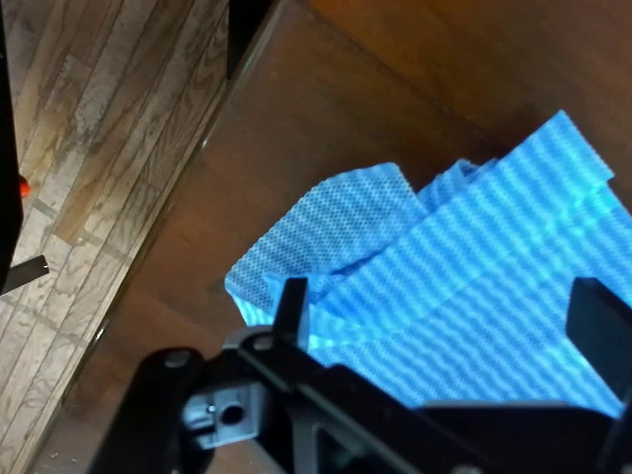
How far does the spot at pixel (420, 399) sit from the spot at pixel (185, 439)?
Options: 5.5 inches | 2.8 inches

5.5 inches

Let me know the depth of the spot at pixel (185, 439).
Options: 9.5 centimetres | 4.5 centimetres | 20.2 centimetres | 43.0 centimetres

9.5 centimetres

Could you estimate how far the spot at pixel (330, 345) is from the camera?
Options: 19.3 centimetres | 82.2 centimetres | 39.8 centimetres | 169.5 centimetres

19.3 centimetres

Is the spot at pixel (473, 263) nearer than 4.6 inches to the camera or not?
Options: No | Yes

No

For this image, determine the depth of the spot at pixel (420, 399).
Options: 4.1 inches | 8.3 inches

8.3 inches

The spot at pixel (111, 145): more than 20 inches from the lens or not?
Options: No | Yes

Yes

